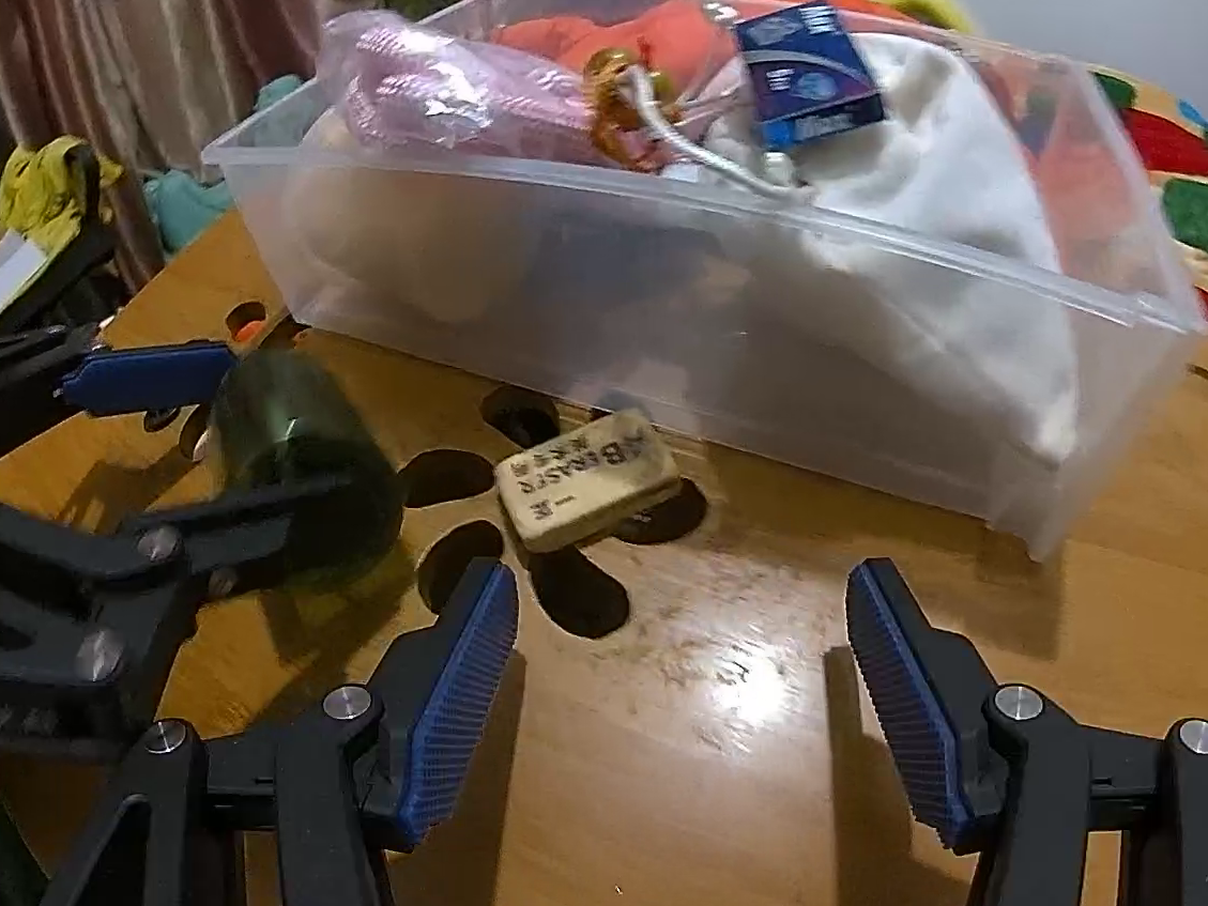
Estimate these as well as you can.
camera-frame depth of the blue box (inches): 4.8
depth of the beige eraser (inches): 5.9
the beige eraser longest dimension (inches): 1.6
